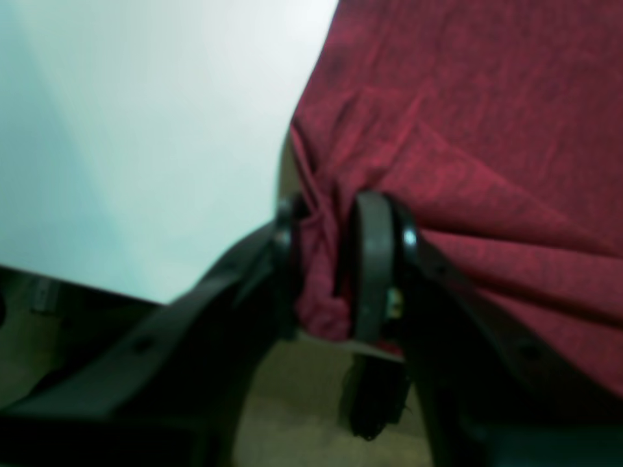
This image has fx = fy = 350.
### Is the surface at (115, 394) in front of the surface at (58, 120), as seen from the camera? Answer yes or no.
yes

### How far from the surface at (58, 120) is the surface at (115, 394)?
about 117mm

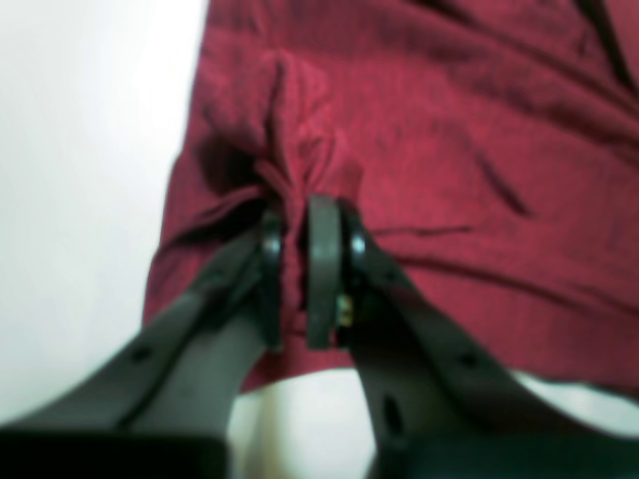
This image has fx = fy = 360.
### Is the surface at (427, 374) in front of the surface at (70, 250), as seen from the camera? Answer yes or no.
yes

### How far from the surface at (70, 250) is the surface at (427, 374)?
about 140mm

